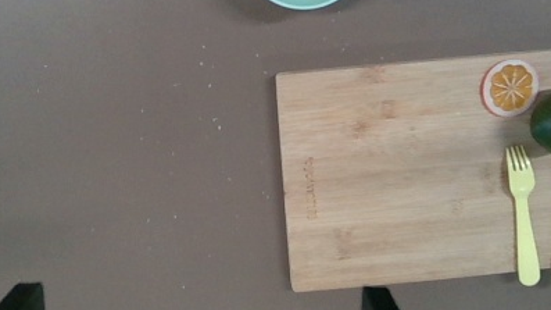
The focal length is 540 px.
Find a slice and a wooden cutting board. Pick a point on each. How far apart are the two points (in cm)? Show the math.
Slice: pixel (510, 86), depth: about 53.4 cm
Wooden cutting board: pixel (393, 149), depth: about 54.7 cm
Offset across the image: about 13.0 cm
Depth offset = 54.7 - 53.4 = 1.3 cm
Straight-line distance = sqrt(offset across the image^2 + depth offset^2) = sqrt(13.0^2 + 1.3^2) = 13.1 cm
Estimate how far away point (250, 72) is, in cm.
54.4
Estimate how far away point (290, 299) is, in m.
0.594
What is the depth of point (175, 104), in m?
0.550
